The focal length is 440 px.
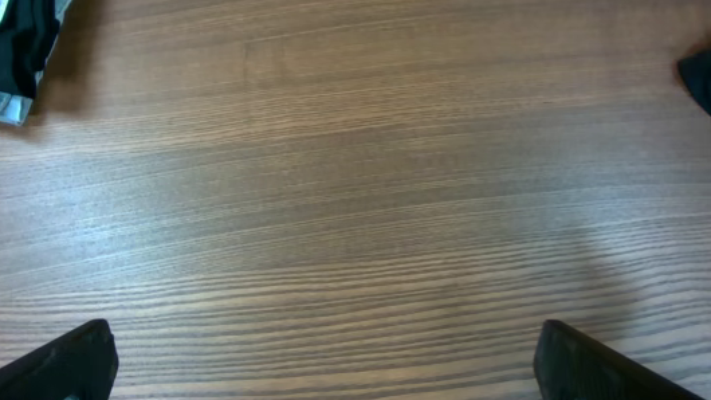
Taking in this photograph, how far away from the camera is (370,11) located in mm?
438

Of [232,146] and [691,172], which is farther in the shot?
[691,172]

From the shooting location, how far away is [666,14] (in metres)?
0.470

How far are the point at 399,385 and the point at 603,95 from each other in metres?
0.346

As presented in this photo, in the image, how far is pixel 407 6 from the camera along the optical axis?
1.453ft

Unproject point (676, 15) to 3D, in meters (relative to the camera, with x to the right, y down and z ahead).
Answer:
(0.339, -0.195, 0.471)

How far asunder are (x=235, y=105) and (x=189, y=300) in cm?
18.4

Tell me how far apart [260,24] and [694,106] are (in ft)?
1.463

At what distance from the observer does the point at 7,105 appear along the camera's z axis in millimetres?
361

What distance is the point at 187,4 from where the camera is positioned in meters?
0.421

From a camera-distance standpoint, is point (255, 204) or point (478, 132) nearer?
point (255, 204)

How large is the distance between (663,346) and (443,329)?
0.204m

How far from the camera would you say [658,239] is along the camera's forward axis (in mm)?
429

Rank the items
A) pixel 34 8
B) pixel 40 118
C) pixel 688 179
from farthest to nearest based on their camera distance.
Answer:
pixel 688 179
pixel 40 118
pixel 34 8

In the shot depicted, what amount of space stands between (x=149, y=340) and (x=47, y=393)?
0.335m

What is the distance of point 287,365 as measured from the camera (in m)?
0.377

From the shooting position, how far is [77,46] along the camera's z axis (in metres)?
0.403

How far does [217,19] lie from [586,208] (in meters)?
0.404

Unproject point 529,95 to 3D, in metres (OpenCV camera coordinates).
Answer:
(0.172, -0.104, 0.439)

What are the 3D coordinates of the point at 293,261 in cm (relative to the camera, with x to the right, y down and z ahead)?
(-5.7, 5.5, 39.1)

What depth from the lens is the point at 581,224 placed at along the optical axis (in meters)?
0.424

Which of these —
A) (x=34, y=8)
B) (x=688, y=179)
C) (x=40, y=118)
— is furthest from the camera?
(x=688, y=179)

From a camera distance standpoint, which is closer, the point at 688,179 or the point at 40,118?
the point at 40,118
